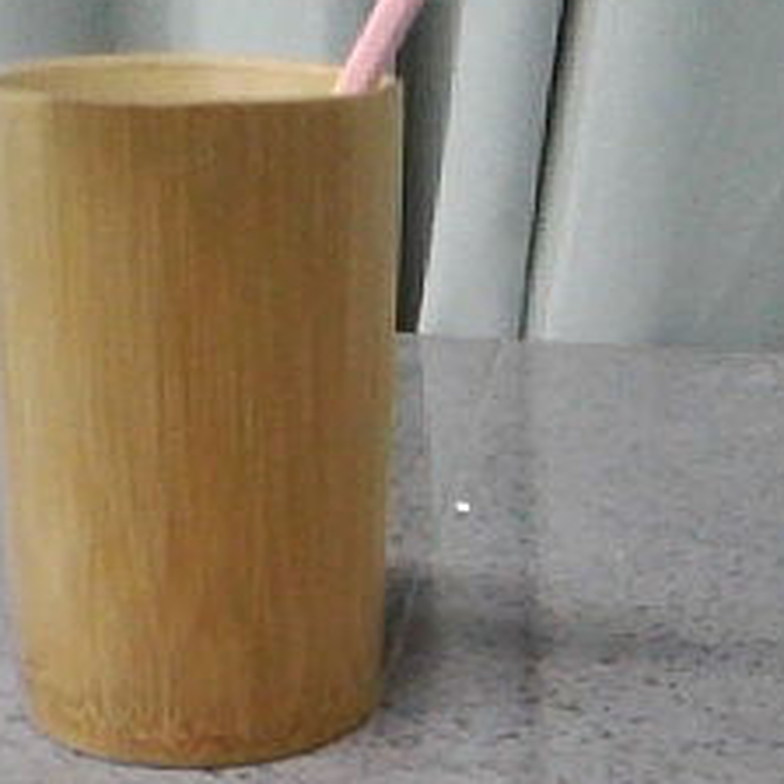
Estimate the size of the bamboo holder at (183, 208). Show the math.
True size ≈ 14.8 cm
Opposite edges: (187, 57), (187, 764)
Size in pixels = 764 - 57 = 707 px
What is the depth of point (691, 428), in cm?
56.6
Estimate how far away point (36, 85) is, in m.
0.343
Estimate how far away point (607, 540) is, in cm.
47.1
